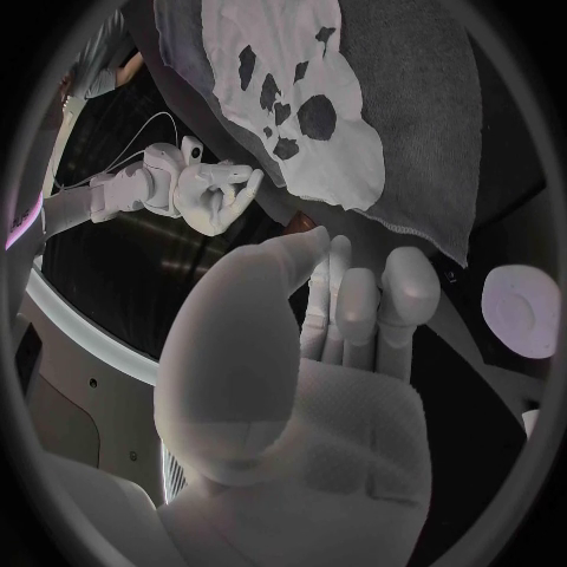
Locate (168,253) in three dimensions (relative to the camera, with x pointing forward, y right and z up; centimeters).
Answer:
(100.0, -86.5, 19.0)

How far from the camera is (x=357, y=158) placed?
109mm

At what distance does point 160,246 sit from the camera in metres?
0.941

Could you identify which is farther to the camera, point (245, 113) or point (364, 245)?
point (364, 245)

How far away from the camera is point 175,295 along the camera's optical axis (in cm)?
118.2

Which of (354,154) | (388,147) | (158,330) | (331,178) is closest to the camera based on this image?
(388,147)

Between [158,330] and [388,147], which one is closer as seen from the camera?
[388,147]

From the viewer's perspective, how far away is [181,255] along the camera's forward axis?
1.068m

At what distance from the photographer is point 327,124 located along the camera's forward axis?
10.3cm

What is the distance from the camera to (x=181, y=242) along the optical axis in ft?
3.351

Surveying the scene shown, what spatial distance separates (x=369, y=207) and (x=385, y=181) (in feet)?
0.138

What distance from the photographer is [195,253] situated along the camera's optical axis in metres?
1.126

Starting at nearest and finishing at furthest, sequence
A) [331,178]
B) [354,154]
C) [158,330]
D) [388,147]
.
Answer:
[388,147] → [354,154] → [331,178] → [158,330]

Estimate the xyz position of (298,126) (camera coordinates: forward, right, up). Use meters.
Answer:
(0.128, 0.013, 0.124)

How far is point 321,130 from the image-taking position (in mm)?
112

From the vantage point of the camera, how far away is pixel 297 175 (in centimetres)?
20.3

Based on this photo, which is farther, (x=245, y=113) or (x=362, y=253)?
(x=362, y=253)

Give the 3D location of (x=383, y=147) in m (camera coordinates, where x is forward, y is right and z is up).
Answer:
(0.082, 0.068, 0.076)

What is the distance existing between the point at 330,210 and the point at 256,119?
0.150 meters

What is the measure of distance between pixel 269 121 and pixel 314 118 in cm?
7.1

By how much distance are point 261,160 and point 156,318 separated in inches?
58.39

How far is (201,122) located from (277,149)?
29.1 centimetres
